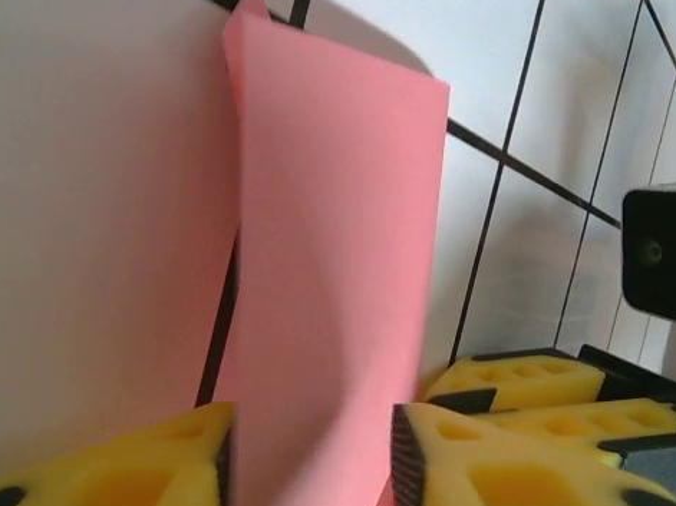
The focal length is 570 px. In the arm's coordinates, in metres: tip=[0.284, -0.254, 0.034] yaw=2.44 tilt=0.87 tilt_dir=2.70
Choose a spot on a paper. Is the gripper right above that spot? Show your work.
Paper: pixel (340, 125)
Where the gripper would land: (254, 391)
Offset right in the picture ≈ 0.025 m
Offset up in the picture ≈ 0.047 m
Picture right, in the arm's axes = (cos(yaw), sin(yaw)) = (cos(2.44), sin(2.44)) = (-0.764, 0.645)
Picture up, in the arm's axes = (-sin(yaw), cos(yaw)) = (-0.645, -0.764)
Move = offset right * picture right + offset up * picture up = 0.025 * (-0.764, 0.645) + 0.047 * (-0.645, -0.764) = (-0.049, -0.020) m
Target = tip + move = (0.284, -0.254) + (-0.049, -0.020) = (0.235, -0.274) m
Distance to move = sqrt((-0.049)^2 + (-0.020)^2) = 0.053 m
Lined up (within 0.02 m)? 0.053 >= 0.02, so no
